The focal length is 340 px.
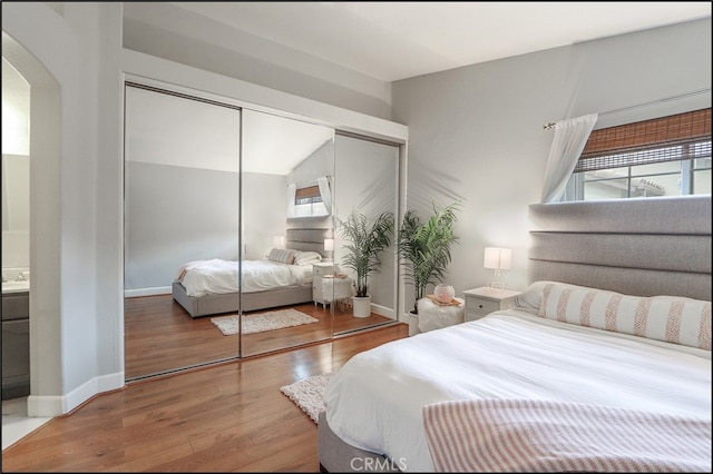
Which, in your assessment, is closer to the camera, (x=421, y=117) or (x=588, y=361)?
(x=588, y=361)

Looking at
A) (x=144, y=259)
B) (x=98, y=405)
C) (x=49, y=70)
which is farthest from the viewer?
(x=144, y=259)

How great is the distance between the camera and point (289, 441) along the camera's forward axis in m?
1.49

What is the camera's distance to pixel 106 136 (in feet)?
5.80

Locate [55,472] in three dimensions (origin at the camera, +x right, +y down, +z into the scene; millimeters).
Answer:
(-461, 360, 526)

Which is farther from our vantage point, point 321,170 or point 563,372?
point 321,170

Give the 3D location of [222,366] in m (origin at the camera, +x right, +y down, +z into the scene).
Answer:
(-1.09, 1.05, 2.79)

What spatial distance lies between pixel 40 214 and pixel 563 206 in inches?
74.1

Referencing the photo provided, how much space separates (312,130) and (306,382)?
2.28 m

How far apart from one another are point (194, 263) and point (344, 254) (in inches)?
58.3

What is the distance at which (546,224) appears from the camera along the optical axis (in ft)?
4.66

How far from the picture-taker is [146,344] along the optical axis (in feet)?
8.39

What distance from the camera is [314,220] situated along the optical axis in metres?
3.43

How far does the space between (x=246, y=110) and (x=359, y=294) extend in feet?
7.10

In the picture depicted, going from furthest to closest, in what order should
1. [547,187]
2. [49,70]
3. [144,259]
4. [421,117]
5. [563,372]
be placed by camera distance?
[421,117] > [144,259] > [547,187] > [563,372] > [49,70]

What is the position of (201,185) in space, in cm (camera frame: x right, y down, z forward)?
(-127, -42, 282)

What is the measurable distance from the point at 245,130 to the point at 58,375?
211 centimetres

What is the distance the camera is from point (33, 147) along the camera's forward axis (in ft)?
3.79

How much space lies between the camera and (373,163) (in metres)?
3.89

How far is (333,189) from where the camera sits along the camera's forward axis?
3.56 m

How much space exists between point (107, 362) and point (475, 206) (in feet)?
9.10

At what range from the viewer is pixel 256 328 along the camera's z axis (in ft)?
10.2

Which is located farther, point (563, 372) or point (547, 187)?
point (547, 187)
